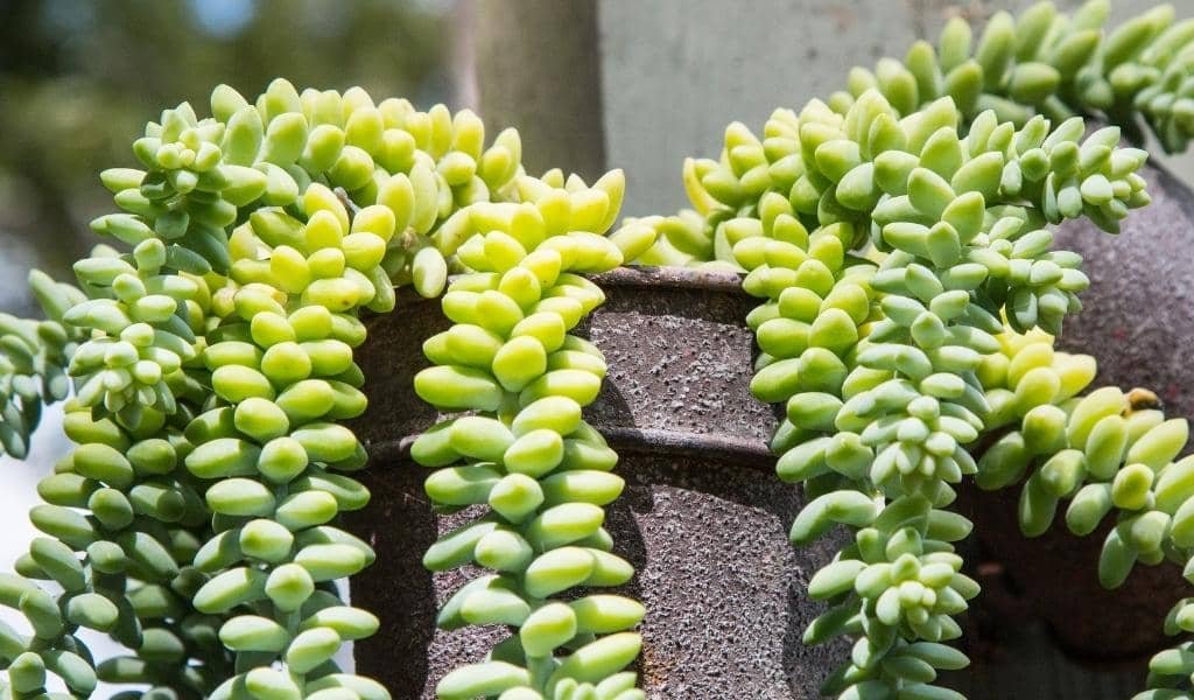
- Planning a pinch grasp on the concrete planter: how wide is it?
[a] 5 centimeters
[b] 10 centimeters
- [b] 10 centimeters
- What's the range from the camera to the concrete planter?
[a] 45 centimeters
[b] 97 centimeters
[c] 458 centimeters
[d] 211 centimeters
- [a] 45 centimeters
